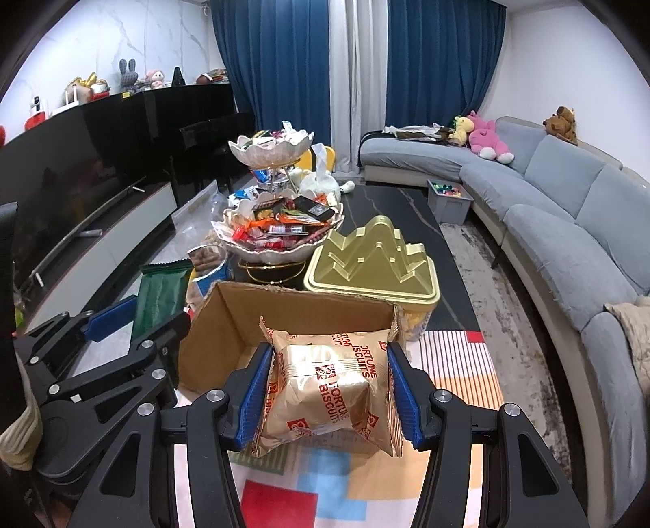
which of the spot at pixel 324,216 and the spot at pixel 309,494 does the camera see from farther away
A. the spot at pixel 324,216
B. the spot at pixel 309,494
A. the spot at pixel 324,216
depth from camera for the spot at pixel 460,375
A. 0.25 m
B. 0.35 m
B. 0.35 m
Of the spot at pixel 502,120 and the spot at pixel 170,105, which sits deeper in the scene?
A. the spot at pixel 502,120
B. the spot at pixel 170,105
A. the spot at pixel 502,120
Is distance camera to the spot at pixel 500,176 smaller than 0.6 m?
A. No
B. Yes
A. No
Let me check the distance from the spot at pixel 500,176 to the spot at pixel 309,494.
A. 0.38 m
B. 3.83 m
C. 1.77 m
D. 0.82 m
C. 1.77 m
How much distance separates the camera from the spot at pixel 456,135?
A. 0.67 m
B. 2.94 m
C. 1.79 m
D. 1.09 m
C. 1.79 m
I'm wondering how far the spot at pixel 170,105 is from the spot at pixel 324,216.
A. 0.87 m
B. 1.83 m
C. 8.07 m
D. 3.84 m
B. 1.83 m
